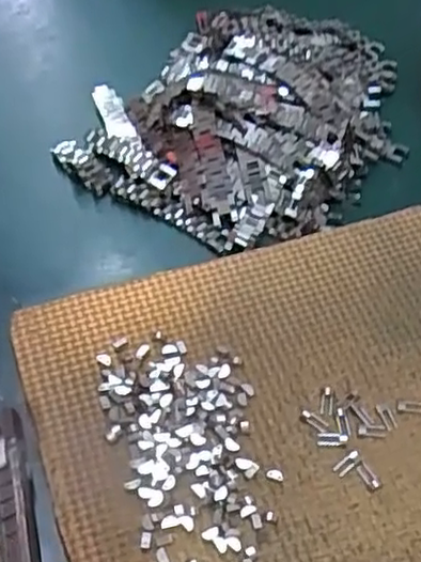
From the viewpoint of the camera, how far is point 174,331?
0.323 metres

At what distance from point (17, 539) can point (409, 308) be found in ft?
0.642

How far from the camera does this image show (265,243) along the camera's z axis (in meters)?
0.360

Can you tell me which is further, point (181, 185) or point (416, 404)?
point (181, 185)

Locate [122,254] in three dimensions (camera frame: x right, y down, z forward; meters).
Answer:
(-0.043, -0.012, 0.368)

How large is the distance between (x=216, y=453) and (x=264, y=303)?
0.262 ft

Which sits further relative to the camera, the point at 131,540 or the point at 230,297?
the point at 230,297

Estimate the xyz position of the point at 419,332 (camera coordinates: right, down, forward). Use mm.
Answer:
(95, 23, 322)

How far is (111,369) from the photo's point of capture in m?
0.307

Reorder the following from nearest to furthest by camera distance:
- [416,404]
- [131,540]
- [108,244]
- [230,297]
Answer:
[131,540]
[416,404]
[230,297]
[108,244]

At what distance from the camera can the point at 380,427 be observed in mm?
293

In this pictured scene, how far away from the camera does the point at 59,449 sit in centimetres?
28.8

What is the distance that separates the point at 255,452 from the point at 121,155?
0.177m

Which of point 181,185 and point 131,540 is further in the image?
point 181,185

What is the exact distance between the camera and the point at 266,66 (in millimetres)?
392

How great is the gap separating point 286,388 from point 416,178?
16.5 centimetres

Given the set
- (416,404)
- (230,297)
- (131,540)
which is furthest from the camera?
(230,297)

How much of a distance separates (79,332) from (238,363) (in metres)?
0.071

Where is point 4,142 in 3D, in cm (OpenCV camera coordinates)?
(-11.1, -7.3, 41.8)

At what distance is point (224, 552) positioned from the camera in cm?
26.1

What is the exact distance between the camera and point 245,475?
0.278 meters

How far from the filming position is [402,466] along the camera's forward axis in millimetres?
283

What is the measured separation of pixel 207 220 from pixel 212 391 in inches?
4.05
